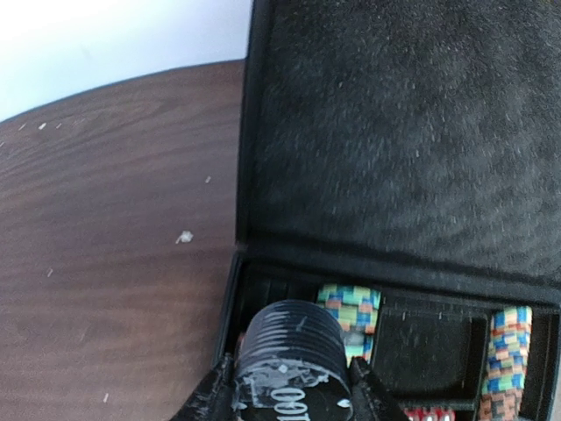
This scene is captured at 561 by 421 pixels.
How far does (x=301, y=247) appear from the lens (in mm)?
172

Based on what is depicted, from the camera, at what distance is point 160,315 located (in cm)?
19.0

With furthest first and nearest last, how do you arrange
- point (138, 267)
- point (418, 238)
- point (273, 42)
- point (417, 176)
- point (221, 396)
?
point (138, 267)
point (418, 238)
point (417, 176)
point (273, 42)
point (221, 396)

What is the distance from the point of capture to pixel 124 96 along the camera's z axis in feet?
0.800

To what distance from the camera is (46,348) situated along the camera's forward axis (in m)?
0.169

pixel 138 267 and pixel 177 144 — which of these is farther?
pixel 177 144

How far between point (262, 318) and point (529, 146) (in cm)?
14.4

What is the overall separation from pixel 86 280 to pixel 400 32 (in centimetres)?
25.0

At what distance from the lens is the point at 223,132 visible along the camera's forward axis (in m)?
0.238

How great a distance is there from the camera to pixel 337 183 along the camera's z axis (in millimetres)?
143

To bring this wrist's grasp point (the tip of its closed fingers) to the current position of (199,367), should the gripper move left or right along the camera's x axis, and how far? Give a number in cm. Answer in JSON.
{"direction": "left", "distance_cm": 6.3}

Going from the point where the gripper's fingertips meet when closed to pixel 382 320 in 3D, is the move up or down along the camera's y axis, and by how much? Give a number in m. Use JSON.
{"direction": "down", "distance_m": 0.019}

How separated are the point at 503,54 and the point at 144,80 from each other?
11.61 inches

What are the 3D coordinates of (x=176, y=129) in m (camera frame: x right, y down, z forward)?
(-0.096, -0.078, 0.235)

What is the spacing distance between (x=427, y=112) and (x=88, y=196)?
0.250 metres

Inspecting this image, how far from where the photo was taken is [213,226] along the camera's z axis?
213 millimetres

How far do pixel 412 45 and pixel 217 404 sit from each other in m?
0.127

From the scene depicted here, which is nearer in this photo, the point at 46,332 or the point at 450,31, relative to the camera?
the point at 450,31

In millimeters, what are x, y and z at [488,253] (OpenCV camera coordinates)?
(139, 24, 171)

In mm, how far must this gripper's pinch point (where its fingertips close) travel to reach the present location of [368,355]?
85

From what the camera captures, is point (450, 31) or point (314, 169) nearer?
point (450, 31)

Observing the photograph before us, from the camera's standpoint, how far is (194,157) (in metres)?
0.229

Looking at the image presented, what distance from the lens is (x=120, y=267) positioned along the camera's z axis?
19.7cm

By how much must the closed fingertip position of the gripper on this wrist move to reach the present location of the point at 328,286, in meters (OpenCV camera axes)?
(0.023, -0.013, 0.078)

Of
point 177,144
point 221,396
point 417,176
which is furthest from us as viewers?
point 177,144

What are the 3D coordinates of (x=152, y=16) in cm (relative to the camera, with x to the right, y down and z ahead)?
(-12.0, -18.0, 20.0)

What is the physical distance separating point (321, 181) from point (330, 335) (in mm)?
77
